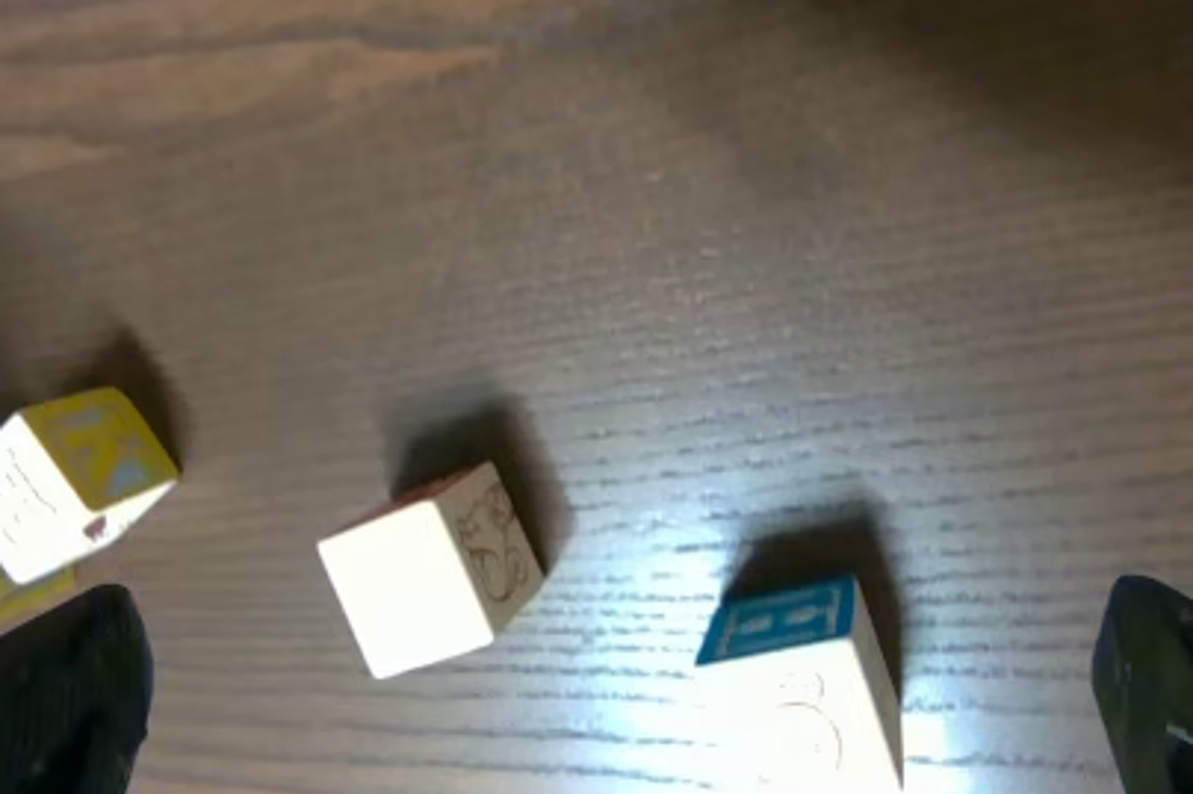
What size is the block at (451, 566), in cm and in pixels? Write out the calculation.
Physical size ~ 3.9 cm
Edges: (347, 612), (523, 536)
Apparent size = sqrt((523 - 347)**2 + (612 - 536)**2) = 192 px
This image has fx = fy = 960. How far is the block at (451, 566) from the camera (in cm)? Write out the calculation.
Distance from the camera = focal length * physical size / apparent size = 960 * 3.9 / 192 = 19.5 cm
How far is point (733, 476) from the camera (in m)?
0.198
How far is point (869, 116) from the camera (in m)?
0.182
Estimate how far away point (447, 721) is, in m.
0.225
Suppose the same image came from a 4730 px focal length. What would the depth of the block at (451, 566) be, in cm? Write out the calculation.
Distance from the camera = focal length * physical size / apparent size = 4730 * 3.9 / 192 = 96.1 cm
